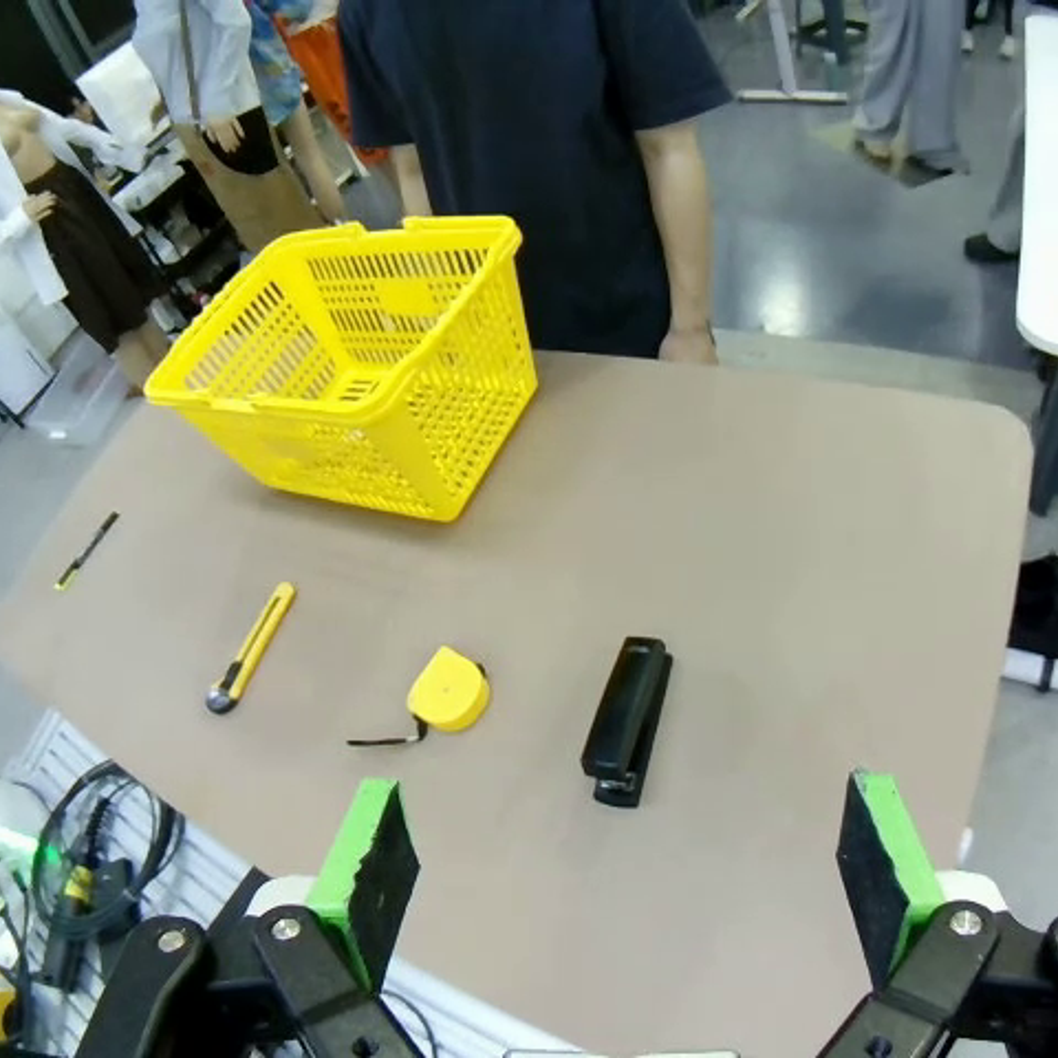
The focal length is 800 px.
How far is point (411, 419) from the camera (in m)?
0.609
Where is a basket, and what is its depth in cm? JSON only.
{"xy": [355, 419], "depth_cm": 56.7}
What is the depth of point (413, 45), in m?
0.720
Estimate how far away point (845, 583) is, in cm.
59.8
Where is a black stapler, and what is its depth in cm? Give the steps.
Location: (629, 710)
Opposite edges: (604, 804), (644, 637)
Apparent size = √((644 − 604)² + (804 − 637)²) = 172 px
Actual size ≈ 12.1 cm
Distance from the camera = focal length × actual size ÷ apparent size = 800 × 12.1 ÷ 172 = 56.3 cm
